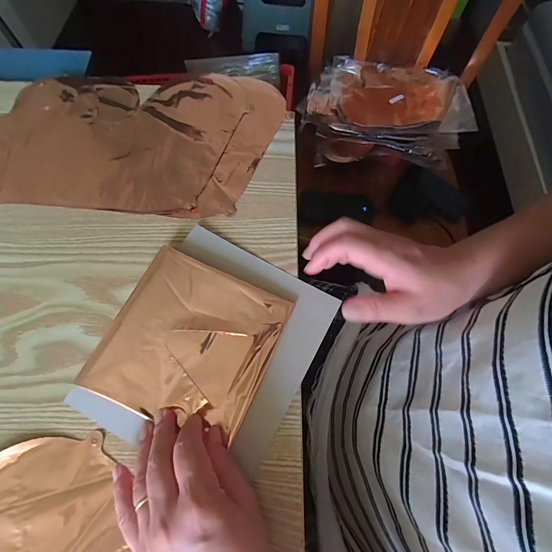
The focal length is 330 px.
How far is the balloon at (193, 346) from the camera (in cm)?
29.0
